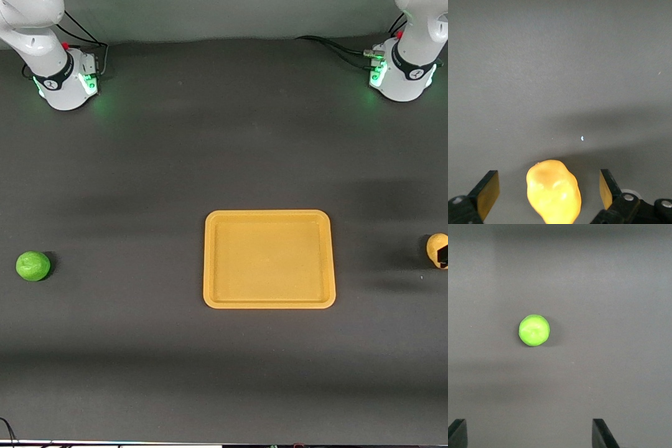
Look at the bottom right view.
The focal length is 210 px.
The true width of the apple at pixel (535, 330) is 8 centimetres.
